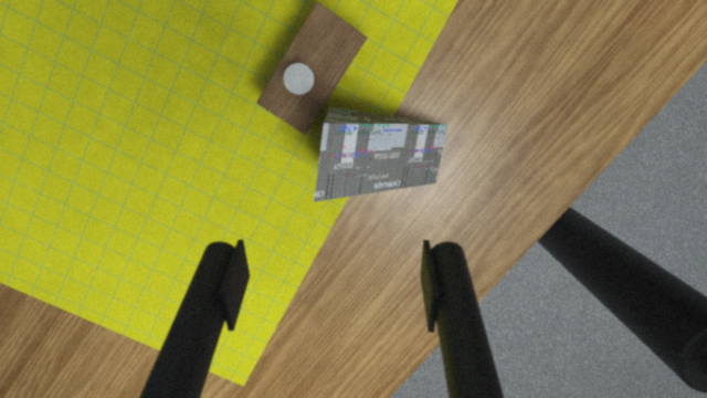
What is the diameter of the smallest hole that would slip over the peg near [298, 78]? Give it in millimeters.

24

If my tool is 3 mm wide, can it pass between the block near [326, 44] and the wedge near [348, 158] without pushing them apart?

Yes.

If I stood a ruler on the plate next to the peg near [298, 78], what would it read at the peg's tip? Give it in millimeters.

10

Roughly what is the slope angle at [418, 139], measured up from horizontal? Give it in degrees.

45

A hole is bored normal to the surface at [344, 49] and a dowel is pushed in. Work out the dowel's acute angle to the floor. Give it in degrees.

90

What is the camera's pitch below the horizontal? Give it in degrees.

73

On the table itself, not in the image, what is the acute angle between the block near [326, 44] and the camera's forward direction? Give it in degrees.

36

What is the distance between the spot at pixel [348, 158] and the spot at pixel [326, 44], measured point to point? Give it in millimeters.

97

